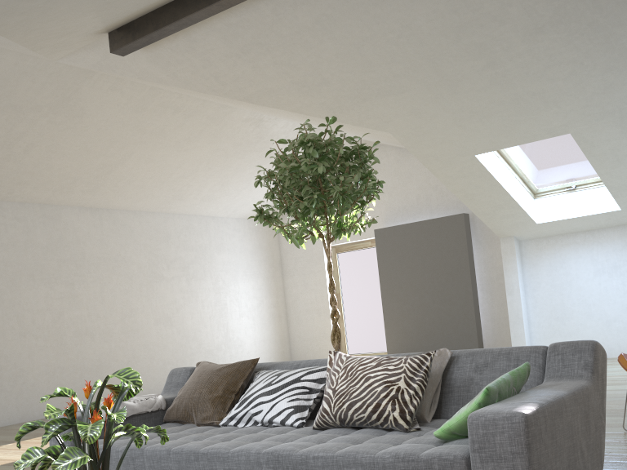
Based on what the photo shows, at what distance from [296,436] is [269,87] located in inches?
194

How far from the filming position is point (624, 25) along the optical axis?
232 inches

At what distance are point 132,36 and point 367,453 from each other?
5.12 metres

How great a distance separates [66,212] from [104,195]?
1.82ft

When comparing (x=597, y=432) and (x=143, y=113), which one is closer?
(x=597, y=432)

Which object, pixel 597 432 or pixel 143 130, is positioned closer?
pixel 597 432

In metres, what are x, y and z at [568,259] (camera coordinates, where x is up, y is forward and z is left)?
(-0.32, 9.39, -3.34)

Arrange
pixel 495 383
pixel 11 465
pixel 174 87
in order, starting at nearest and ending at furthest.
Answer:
pixel 495 383, pixel 11 465, pixel 174 87

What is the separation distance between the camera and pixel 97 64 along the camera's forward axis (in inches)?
290

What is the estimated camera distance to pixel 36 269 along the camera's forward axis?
9458 millimetres

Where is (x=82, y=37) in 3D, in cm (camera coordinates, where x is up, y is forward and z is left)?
(171, 658, 200)

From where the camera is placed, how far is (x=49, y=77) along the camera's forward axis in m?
7.60

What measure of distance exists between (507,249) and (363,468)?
25.1 feet

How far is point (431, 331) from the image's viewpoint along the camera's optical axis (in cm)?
1114

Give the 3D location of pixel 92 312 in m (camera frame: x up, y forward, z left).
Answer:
(-1.07, 10.01, 3.03)

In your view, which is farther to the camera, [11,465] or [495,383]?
[11,465]

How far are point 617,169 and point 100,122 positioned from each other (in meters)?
5.83

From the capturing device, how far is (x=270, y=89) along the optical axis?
24.1 ft

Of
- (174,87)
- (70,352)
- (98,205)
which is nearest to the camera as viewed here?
(174,87)

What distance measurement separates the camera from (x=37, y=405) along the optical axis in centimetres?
913

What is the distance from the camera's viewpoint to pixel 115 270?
10.4 metres

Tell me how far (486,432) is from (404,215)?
974 cm

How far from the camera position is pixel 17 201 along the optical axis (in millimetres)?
9414
